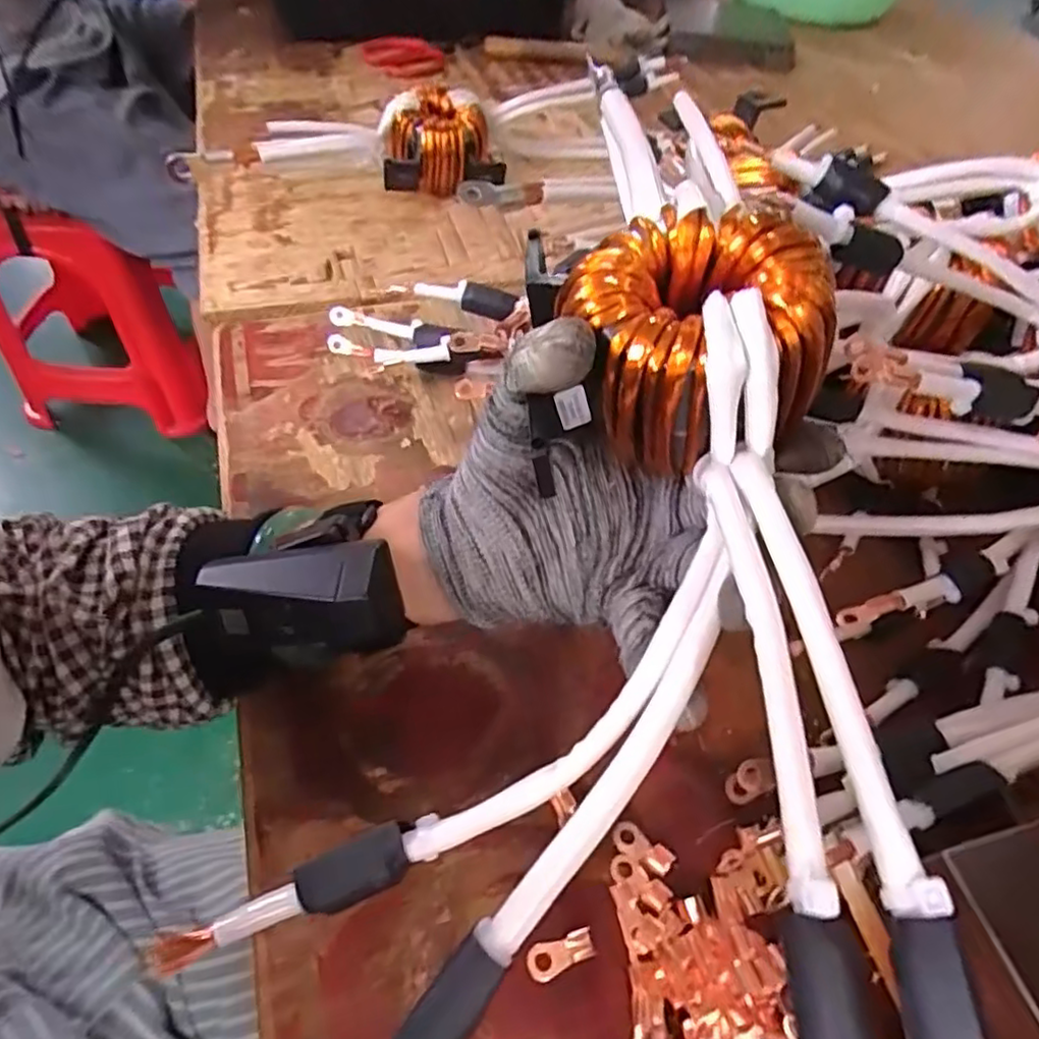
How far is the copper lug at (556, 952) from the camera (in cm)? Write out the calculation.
Edge pixels: (526, 968), (594, 945)
Real size ≈ 2.6 cm
Apparent size = √((594 - 526)² + (968 - 945)²) = 72 px
Focal length ≈ 670 px
Depth = focal length · real size / apparent size = 670 · 2.6 / 72 = 24.2 cm
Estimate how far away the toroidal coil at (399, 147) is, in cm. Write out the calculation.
Edge pixels: (173, 172), (553, 152)
Real size ≈ 31.8 cm
Apparent size = √((553 - 173)² + (172 - 152)²) = 381 px
Depth = focal length · real size / apparent size = 670 · 31.8 / 381 = 55.9 cm
